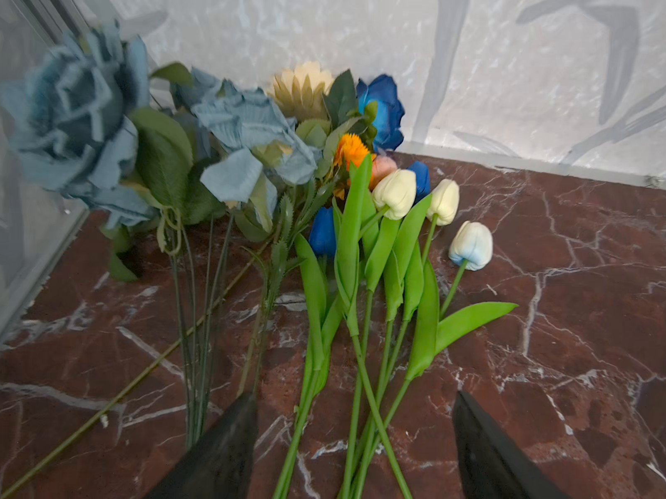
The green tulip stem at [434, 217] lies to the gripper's right.
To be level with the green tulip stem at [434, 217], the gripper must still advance two hundred two millimetres.
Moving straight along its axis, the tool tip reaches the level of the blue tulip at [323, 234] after one hundred sixty-three millimetres.
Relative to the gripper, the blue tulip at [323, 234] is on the left.
